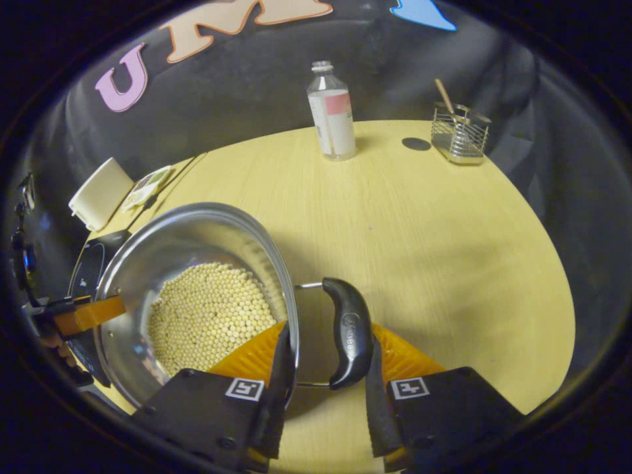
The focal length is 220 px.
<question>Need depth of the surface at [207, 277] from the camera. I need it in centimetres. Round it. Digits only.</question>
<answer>23</answer>
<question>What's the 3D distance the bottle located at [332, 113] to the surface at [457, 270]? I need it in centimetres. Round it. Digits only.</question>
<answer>28</answer>
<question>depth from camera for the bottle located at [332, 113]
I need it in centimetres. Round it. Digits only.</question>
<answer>26</answer>
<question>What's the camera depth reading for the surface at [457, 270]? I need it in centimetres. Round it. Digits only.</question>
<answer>18</answer>
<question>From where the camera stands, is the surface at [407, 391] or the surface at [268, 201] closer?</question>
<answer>surface at [407, 391]</answer>
